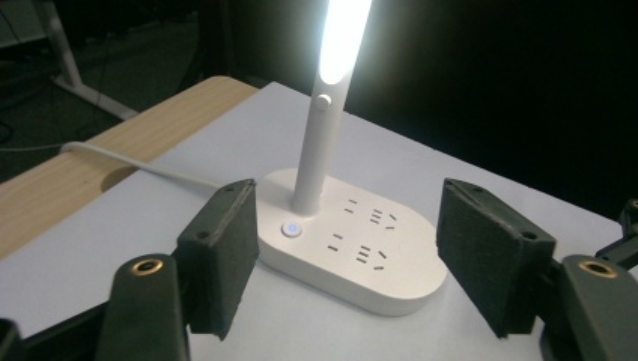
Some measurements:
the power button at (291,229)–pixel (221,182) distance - 11.0 cm
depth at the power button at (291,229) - 26.4 cm
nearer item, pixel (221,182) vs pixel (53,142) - pixel (221,182)
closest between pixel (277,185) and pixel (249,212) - pixel (249,212)
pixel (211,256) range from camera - 6.9 cm
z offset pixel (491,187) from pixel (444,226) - 29.5 cm
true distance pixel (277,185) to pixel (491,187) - 26.6 cm
